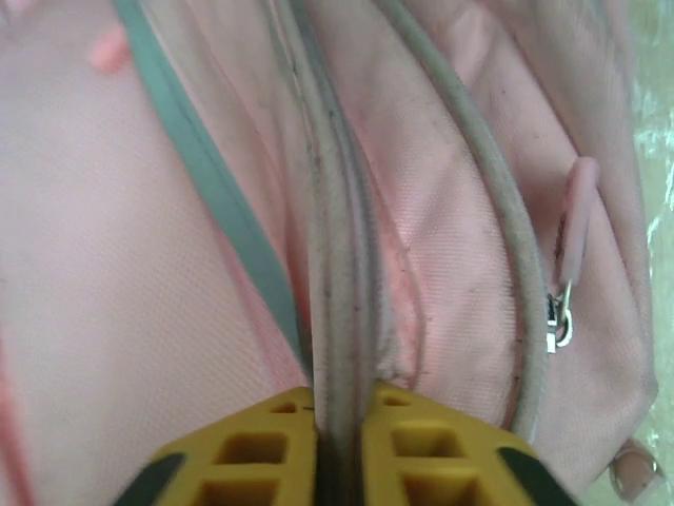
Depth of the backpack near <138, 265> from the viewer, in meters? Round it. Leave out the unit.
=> 0.14
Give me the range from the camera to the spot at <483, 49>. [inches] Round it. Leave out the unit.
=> 5
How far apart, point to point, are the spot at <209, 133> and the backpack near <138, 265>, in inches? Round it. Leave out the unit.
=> 2
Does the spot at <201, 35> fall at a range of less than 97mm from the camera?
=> no
